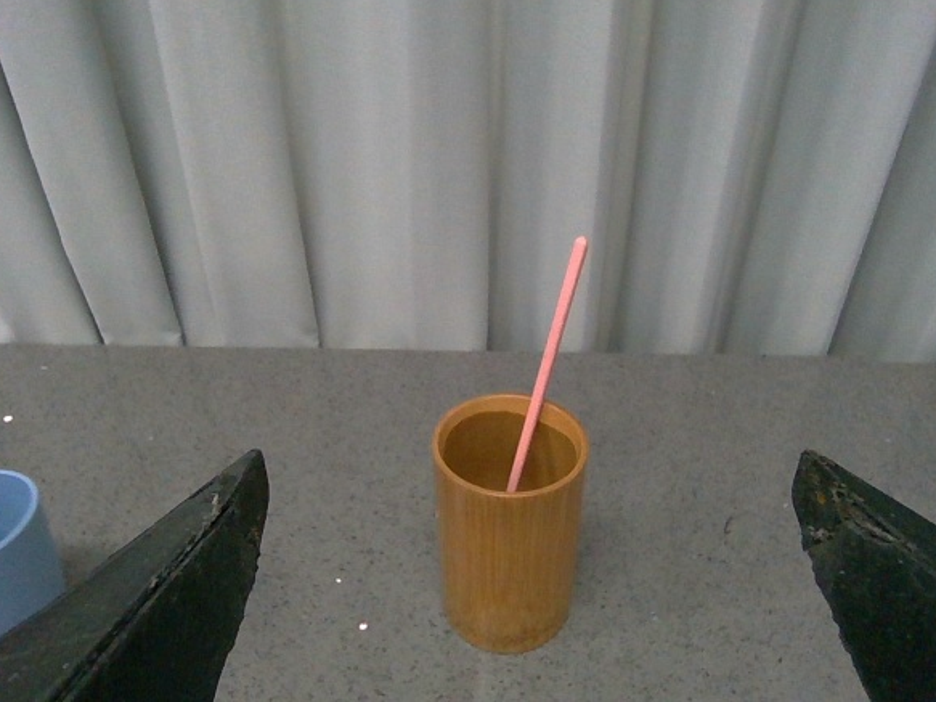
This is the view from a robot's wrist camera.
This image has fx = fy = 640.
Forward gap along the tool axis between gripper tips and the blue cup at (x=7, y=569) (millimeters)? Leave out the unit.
135
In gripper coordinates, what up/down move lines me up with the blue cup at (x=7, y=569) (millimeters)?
194 down
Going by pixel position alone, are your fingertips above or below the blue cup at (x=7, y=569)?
above
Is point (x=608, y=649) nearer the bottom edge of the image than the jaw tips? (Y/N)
Y
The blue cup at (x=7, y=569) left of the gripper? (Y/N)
Y
